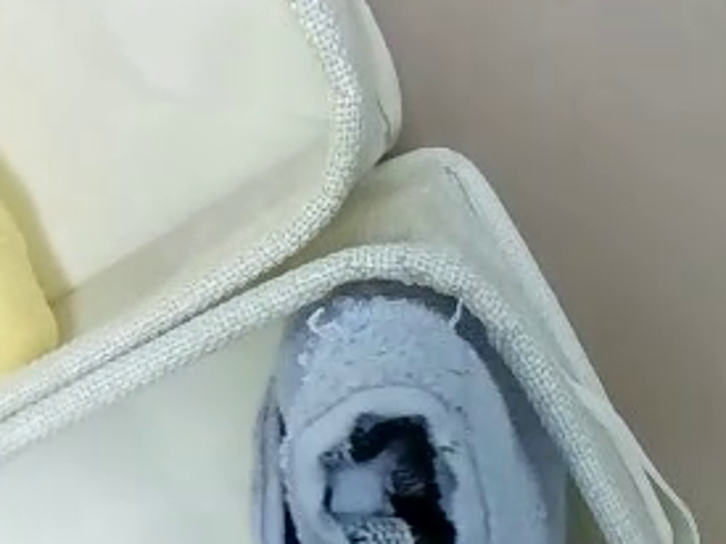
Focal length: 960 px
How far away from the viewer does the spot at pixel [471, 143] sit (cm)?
30.9 cm

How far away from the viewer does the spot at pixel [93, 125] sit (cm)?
31.4 cm

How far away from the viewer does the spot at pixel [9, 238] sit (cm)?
28.7 cm

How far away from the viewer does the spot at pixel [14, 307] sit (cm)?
27.6 cm

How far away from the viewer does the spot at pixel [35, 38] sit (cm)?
30.9 cm

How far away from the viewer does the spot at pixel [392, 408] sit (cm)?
16.4 cm

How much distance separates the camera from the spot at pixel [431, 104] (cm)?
30.7 cm

